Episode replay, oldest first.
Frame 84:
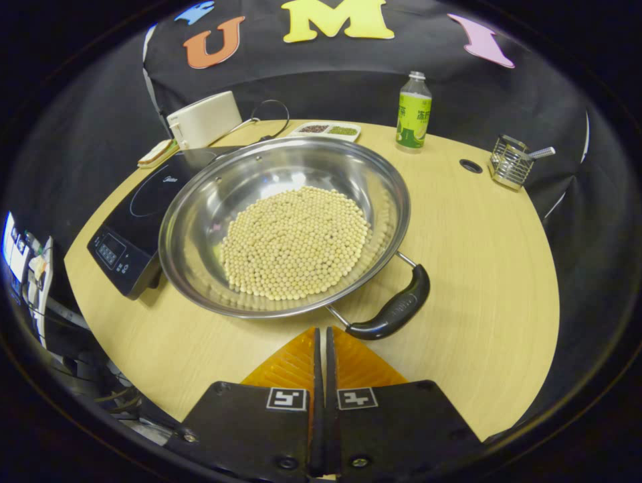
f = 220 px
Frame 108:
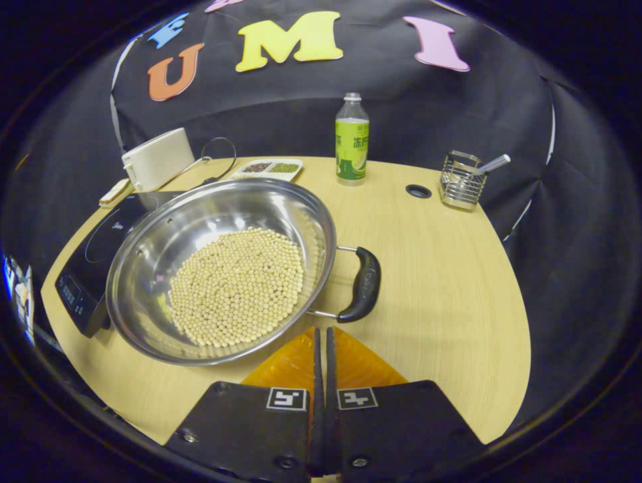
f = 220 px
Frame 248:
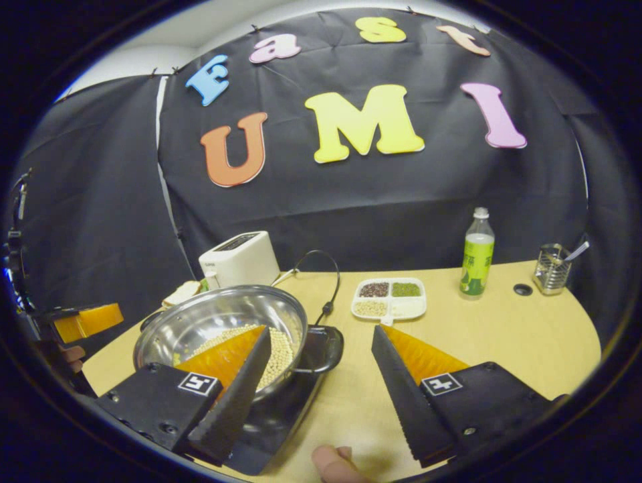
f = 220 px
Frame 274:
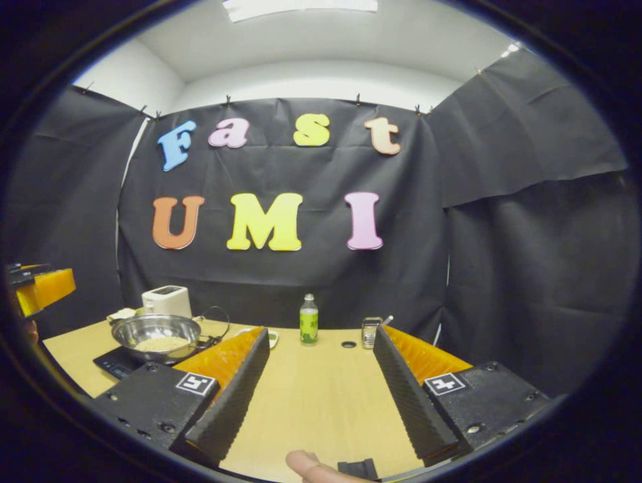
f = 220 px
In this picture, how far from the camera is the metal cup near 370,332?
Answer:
0.635 meters
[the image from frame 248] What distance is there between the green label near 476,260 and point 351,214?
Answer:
0.440 meters
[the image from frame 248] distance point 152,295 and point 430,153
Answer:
1.330 meters
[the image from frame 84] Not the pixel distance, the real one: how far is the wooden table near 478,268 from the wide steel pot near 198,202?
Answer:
0.375 meters
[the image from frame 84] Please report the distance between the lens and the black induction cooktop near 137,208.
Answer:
0.273 meters
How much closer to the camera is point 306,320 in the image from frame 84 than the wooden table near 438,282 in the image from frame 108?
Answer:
0.031 meters
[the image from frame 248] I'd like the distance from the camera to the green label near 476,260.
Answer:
0.343 meters
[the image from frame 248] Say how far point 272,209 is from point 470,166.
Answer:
0.709 meters
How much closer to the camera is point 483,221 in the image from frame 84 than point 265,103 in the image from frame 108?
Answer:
0.308 meters
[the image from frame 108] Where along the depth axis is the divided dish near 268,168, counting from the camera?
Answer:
0.483 meters
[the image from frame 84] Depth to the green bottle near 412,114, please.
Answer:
0.316 meters
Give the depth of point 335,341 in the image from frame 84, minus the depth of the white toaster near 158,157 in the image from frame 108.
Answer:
-0.315 meters
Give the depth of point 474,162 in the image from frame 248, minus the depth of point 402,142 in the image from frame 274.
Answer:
-0.535 meters
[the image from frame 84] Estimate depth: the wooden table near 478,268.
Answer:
0.212 meters
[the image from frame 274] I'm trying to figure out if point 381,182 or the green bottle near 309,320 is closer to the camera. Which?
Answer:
The green bottle near 309,320
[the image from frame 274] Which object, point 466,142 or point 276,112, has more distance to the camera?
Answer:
Point 276,112
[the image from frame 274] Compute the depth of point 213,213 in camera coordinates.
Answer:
0.970 meters
